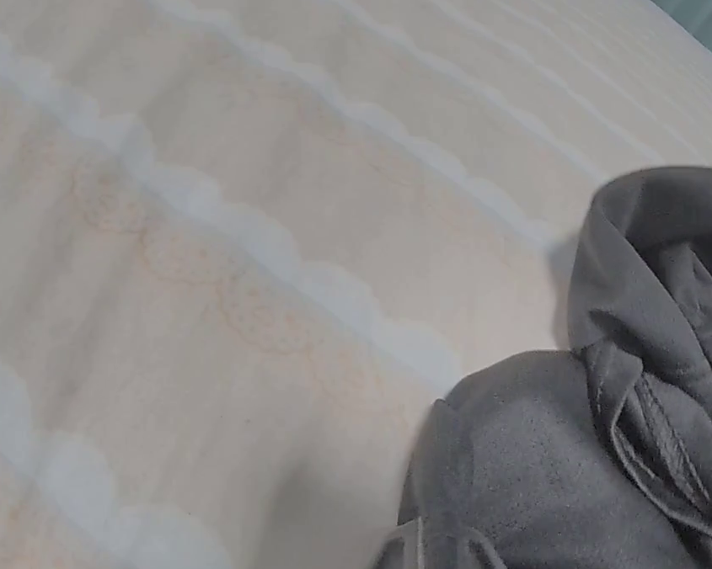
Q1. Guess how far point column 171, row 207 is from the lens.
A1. Close to 12.3 centimeters.

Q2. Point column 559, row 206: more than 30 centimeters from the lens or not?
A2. no

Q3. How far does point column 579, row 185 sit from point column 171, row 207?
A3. Estimated: 17.7 centimeters.

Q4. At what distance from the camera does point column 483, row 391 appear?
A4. It's 11.4 centimeters away.

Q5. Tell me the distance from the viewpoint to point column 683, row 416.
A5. Estimated at 9.8 centimeters.

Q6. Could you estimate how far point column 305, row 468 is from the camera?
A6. Looks like 9.7 centimeters.

